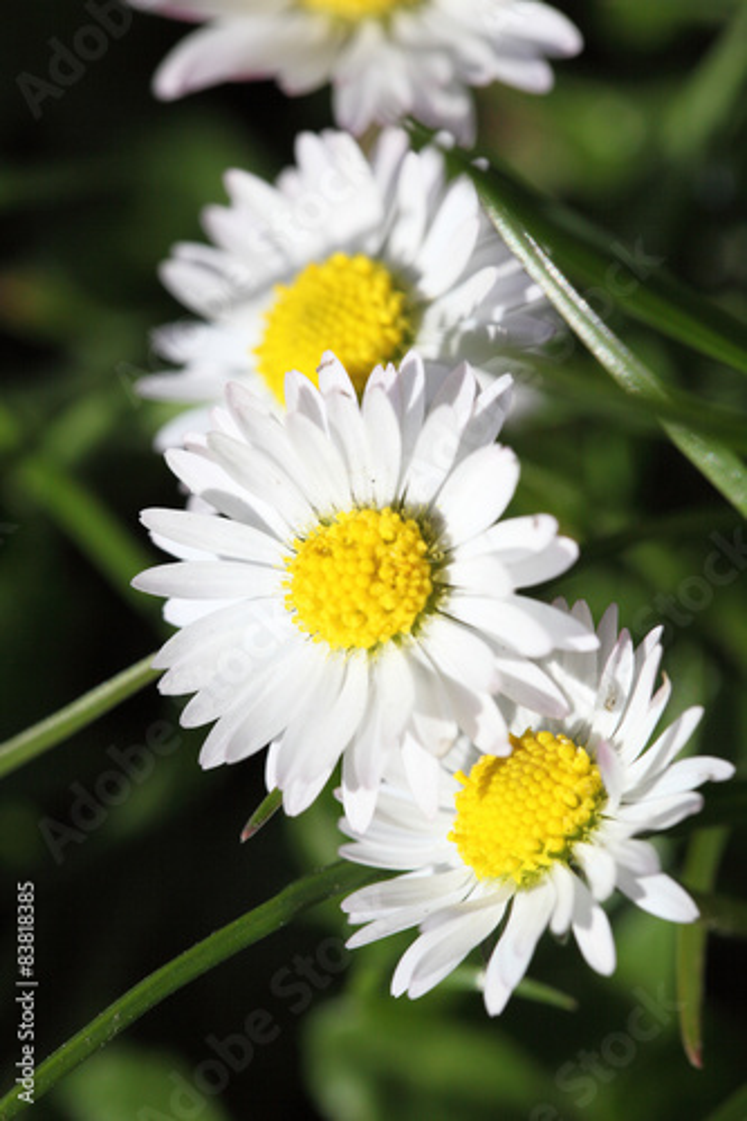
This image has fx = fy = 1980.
Q1. How much distance lies between the yellow pollen disc near [528, 808] and the white petal near [658, 895], point to point, in centimeters?
A1. ~0.9 cm

Q2. the depth at the green leaf near [696, 940], in centimeters?
A2. ~10.7 cm

